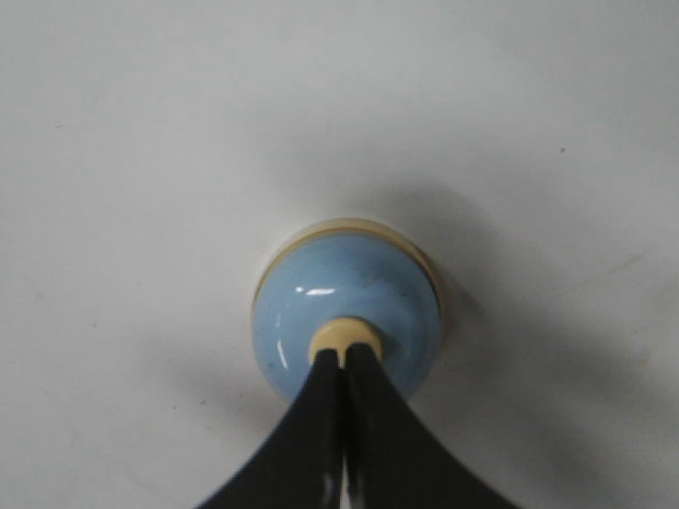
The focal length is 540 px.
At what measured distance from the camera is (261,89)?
0.176 m

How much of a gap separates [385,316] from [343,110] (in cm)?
7.1

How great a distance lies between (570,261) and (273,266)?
99 mm

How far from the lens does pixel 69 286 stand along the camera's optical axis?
18.7cm

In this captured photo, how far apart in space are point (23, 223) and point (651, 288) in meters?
0.213

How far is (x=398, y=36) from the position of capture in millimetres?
172

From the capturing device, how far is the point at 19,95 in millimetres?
178

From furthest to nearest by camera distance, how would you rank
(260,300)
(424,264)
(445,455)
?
1. (424,264)
2. (260,300)
3. (445,455)

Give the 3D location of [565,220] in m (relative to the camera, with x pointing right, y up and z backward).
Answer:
(0.075, 0.011, -0.180)

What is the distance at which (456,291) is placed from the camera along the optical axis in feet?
0.606

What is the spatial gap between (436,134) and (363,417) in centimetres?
11.5

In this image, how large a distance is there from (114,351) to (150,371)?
0.014 m

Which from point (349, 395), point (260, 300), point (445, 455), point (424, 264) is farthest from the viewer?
point (424, 264)

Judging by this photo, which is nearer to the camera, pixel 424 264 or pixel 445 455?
pixel 445 455

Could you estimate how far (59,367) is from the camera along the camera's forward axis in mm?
192

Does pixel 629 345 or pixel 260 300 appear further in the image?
pixel 629 345

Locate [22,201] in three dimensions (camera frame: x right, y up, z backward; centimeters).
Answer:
(-10.7, 1.8, -18.3)

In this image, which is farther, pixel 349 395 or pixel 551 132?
pixel 551 132

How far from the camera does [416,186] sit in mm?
179

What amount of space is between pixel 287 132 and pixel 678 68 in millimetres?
127

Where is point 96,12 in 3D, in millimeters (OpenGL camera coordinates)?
(-79, 78, -174)

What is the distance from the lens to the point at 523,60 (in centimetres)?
17.2

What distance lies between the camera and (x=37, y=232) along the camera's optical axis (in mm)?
185
